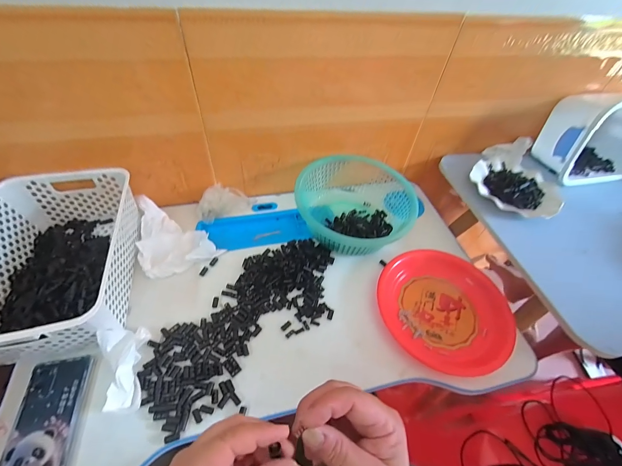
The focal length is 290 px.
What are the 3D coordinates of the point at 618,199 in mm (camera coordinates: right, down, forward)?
(800, -88, 751)

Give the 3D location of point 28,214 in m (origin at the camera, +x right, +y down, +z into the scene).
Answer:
(-0.529, -0.034, 0.541)

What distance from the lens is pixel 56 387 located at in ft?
1.311

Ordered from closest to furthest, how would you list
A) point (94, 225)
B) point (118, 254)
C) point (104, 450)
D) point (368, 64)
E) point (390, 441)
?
point (390, 441), point (104, 450), point (118, 254), point (368, 64), point (94, 225)

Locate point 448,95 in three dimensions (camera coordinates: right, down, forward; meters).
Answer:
(0.298, -0.297, 0.625)

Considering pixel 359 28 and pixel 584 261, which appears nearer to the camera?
pixel 359 28

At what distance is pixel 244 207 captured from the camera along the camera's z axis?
62.3cm

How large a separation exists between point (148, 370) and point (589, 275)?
97.8cm

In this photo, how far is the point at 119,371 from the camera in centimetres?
38.9

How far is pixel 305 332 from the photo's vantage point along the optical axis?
48.1 cm

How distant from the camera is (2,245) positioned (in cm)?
48.2

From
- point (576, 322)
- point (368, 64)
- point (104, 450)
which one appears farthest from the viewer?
point (576, 322)

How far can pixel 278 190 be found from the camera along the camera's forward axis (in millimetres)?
689

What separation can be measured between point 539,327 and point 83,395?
165.8cm

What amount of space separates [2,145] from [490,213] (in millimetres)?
955

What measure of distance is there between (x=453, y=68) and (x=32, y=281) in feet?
2.781

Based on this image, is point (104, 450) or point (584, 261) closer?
point (104, 450)

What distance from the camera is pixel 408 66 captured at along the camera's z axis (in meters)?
0.543

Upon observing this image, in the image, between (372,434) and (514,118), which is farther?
(514,118)

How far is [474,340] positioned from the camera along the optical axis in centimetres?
50.0

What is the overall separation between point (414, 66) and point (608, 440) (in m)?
0.804

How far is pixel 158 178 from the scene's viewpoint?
0.594m

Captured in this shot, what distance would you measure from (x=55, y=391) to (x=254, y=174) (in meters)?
0.478
